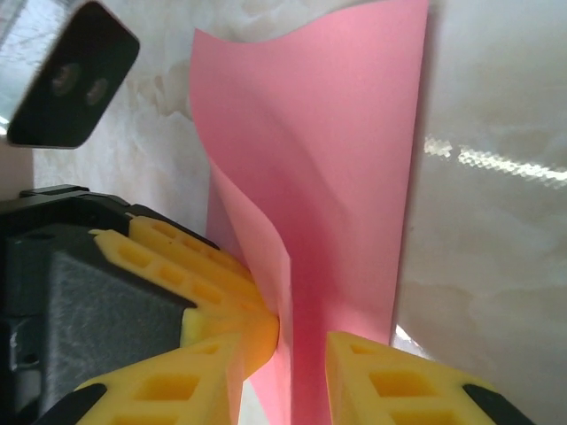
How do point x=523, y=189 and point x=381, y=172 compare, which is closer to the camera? point x=523, y=189
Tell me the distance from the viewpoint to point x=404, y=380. approximately 70 millimeters
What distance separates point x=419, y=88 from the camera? approximately 90 millimeters
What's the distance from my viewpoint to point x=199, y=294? approximately 104 millimeters
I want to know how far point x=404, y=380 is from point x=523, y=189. approximately 49 millimeters
